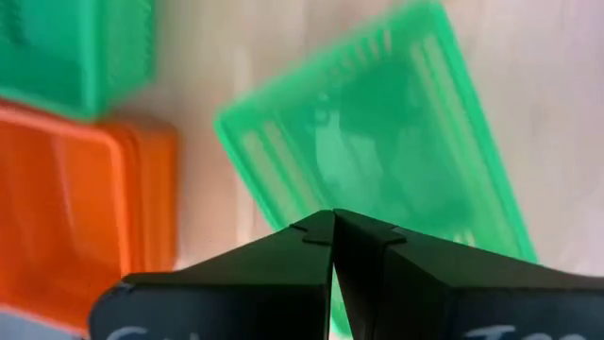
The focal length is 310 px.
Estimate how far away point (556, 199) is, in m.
0.20
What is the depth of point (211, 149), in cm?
23.7
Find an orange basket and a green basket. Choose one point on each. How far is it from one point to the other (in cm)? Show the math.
Orange basket: pixel (89, 190), depth ≈ 24.2 cm
Green basket: pixel (360, 137), depth ≈ 21.1 cm
Gap in the image plane ≈ 21.4 cm
Depth gap = 24.2 − 21.1 = 3.1 cm
Straight-line distance = √(gap in the image plane² + depth gap²) = √(21.4² + 3.1²) = 21.6 cm
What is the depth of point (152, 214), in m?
0.20
